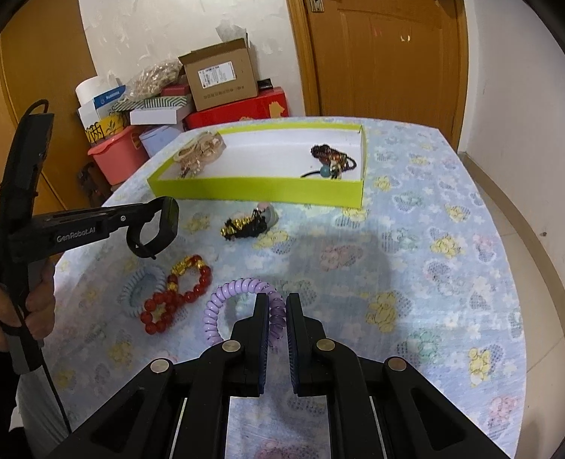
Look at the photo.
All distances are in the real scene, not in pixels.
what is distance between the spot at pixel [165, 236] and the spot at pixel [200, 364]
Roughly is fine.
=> about 5 inches
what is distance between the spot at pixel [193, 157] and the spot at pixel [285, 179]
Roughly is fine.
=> about 7 inches
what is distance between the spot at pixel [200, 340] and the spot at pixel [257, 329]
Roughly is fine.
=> about 3 inches
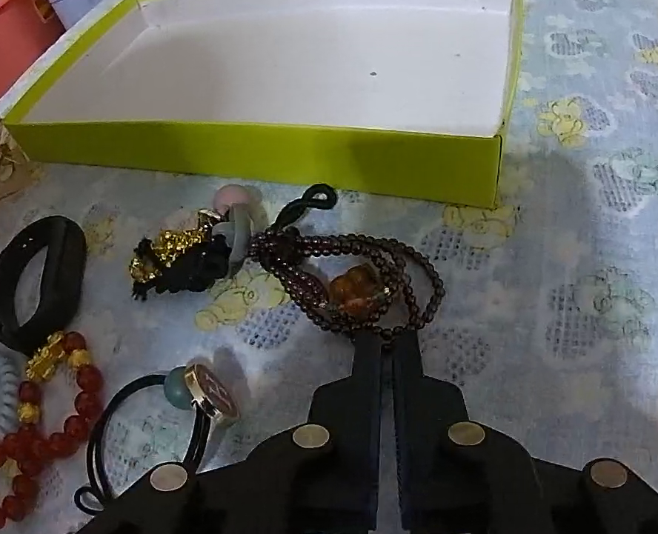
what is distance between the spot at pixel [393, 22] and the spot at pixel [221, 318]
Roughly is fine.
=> about 7 inches
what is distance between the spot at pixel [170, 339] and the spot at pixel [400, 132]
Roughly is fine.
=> about 4 inches
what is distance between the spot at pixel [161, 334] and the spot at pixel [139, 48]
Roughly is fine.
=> about 9 inches
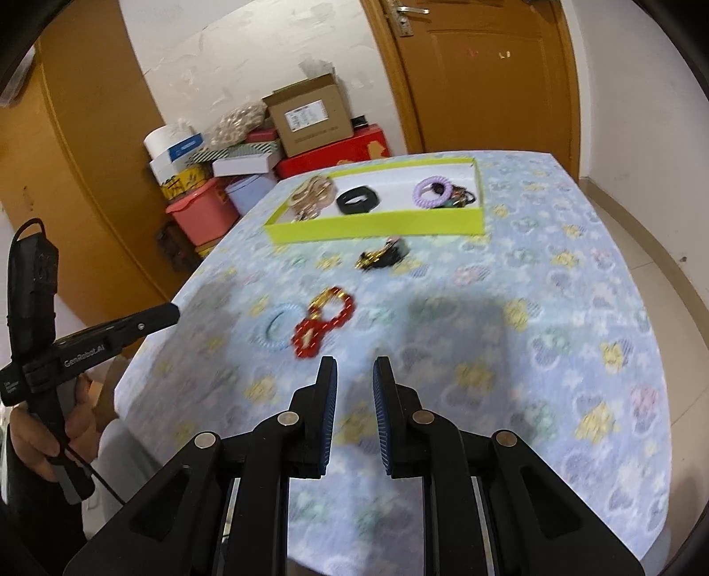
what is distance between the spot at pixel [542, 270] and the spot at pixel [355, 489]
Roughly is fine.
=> about 9 inches
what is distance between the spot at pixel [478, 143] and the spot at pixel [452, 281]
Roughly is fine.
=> about 40 inches
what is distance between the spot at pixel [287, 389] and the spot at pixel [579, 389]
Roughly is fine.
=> about 8 inches
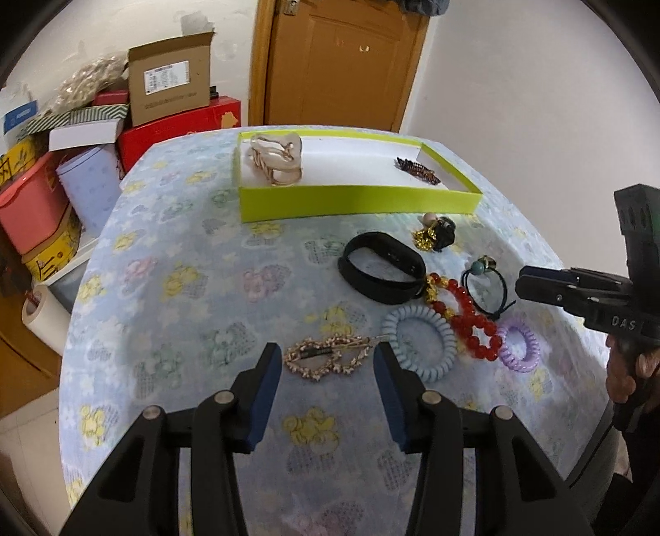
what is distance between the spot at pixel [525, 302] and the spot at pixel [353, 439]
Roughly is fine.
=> about 8 inches
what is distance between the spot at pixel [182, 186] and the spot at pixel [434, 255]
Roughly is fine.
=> about 11 inches
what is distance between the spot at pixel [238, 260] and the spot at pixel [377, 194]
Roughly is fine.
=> about 5 inches
